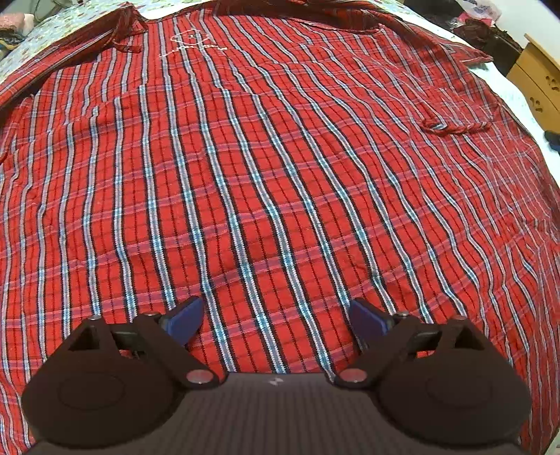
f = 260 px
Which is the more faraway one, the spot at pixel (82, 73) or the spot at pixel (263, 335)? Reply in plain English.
Farther: the spot at pixel (82, 73)
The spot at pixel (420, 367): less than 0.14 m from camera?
Yes
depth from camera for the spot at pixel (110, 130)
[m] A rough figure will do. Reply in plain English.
That's 0.18 m.
